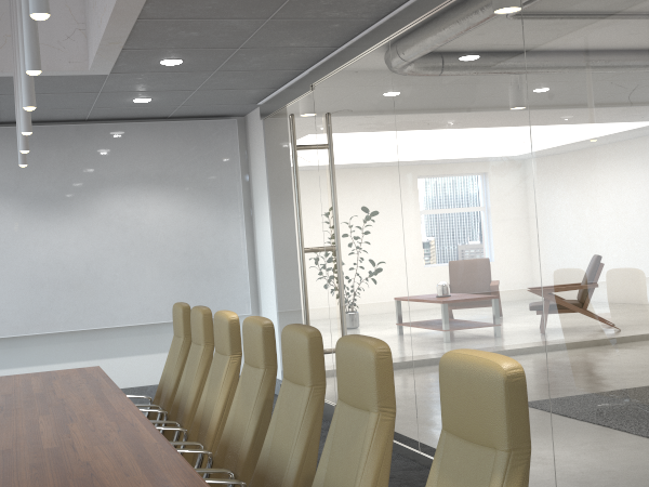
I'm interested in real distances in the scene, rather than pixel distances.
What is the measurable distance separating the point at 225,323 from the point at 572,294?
6.59ft

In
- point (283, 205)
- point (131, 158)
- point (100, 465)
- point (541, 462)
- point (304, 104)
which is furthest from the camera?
point (131, 158)

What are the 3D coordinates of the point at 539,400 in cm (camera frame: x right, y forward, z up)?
(129, 578, -94)

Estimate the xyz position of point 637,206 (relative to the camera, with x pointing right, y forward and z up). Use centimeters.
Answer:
(154, 476, 18)

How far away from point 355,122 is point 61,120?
4.62 metres

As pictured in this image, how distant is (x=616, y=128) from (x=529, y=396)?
1827mm

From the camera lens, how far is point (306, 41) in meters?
8.17

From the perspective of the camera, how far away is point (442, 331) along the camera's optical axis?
275 inches

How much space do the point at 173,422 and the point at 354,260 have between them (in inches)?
114

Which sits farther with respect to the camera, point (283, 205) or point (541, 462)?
point (283, 205)

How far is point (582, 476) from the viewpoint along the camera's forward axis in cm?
539

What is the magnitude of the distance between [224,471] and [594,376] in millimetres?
2052

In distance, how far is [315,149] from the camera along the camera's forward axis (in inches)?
375

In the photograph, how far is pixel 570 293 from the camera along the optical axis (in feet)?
17.6

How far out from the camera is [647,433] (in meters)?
4.81

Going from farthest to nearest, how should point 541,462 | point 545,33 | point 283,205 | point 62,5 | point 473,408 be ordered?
point 283,205 → point 62,5 → point 541,462 → point 545,33 → point 473,408

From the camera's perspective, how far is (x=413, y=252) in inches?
291

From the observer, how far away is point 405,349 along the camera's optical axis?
7697 millimetres

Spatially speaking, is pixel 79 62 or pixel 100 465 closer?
pixel 100 465

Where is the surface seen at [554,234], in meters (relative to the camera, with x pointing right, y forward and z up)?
(1.31, 5.49, 0.05)

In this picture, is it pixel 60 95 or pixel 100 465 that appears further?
pixel 60 95

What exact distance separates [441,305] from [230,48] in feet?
9.66

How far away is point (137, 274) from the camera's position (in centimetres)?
1165
